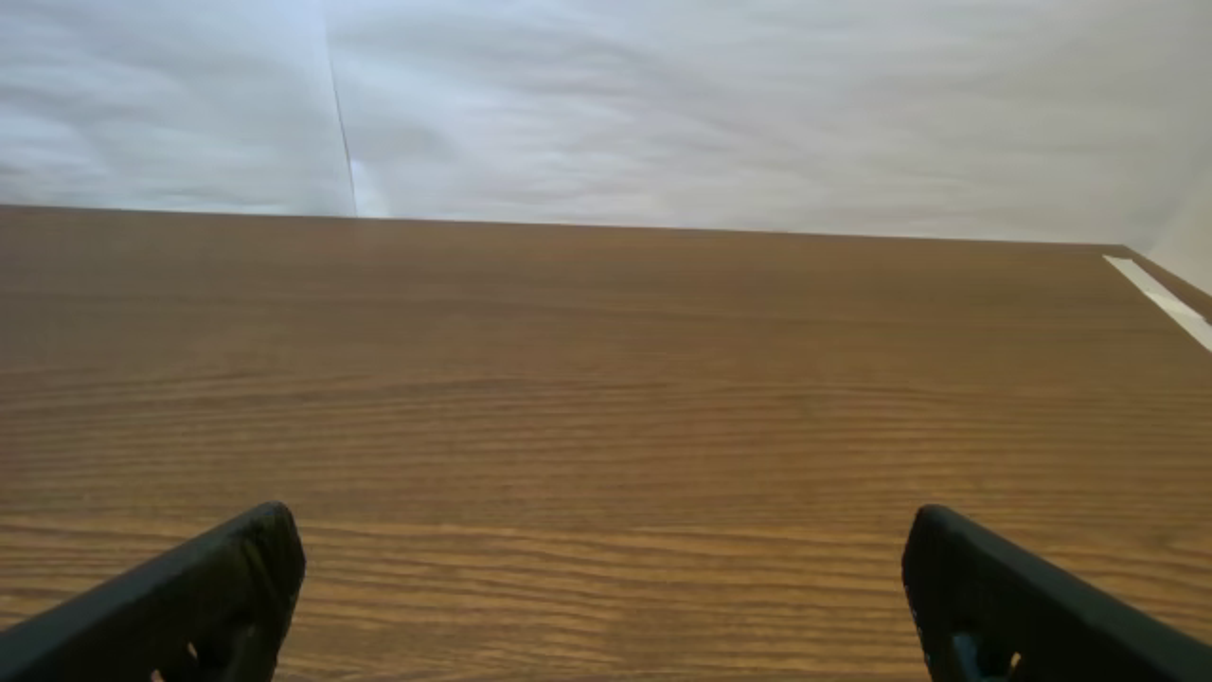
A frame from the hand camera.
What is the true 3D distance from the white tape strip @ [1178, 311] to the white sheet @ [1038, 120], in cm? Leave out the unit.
20.9
